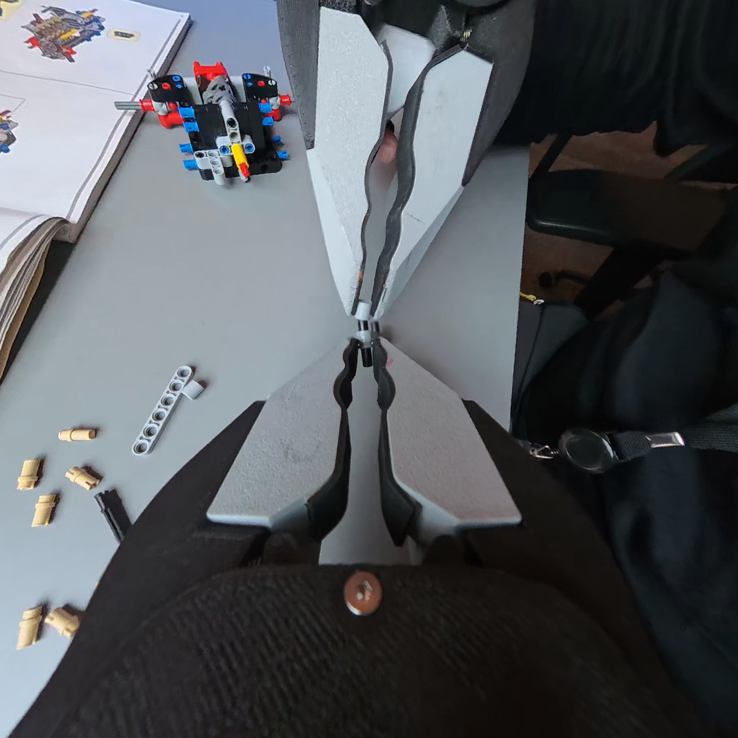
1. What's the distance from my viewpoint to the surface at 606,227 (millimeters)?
The camera is 306 millimeters from the surface at 606,227.
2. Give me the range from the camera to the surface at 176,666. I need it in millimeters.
42 millimeters.
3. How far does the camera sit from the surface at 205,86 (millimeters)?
The surface at 205,86 sits about 227 millimeters away.
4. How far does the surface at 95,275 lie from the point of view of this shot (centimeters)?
It's 18.3 centimeters away.
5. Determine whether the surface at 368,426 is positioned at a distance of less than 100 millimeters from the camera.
No
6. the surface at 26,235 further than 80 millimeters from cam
Yes
